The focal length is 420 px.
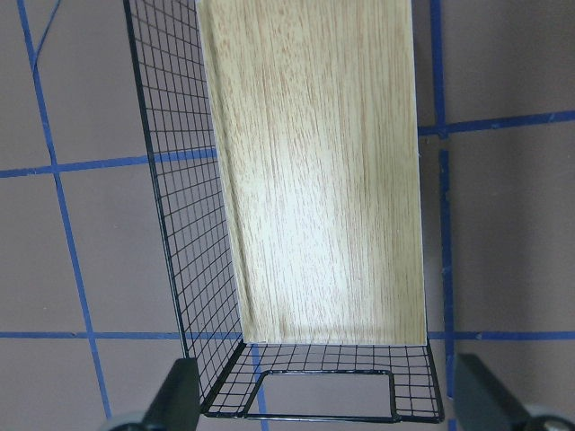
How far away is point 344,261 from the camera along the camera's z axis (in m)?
0.348

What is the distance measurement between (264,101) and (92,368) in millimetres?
495

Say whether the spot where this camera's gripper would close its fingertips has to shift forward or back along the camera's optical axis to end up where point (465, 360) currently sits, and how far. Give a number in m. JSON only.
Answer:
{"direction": "back", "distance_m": 0.024}

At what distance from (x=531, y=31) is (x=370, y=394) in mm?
441

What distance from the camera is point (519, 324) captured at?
1.525 feet

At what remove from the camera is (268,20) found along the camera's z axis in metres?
0.307

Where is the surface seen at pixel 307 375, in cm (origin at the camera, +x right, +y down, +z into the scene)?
(2.1, 20.6, 53.2)

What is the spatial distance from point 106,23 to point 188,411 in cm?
48.7

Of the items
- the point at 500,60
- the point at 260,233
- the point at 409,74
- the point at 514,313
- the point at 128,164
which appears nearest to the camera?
the point at 409,74

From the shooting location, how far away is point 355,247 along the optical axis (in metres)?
0.344

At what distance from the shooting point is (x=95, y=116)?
0.511 meters

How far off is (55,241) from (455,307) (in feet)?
1.708

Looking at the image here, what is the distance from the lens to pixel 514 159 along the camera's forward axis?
42.8 centimetres

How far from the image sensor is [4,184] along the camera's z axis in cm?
55.9

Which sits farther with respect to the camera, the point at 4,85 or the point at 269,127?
the point at 4,85

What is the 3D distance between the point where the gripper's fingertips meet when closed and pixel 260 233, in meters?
0.199

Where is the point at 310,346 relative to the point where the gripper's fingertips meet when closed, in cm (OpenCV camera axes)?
(1.2, 10.5, 35.7)

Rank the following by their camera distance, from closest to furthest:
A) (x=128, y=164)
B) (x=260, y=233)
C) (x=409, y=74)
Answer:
(x=409, y=74) → (x=260, y=233) → (x=128, y=164)

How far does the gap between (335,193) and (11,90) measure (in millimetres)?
459

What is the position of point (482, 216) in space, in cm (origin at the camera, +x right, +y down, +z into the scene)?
(20.6, 0.2, 44.7)

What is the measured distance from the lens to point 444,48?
417 millimetres

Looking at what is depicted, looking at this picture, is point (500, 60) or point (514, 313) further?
point (514, 313)

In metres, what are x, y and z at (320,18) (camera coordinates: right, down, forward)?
(0.021, -0.143, 0.302)

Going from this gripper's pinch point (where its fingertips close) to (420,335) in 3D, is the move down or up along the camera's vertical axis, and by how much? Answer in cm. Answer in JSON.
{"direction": "down", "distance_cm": 4.9}

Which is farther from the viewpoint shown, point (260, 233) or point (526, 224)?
point (526, 224)

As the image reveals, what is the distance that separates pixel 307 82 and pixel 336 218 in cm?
10.9

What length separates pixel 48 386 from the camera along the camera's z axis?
2.054 ft
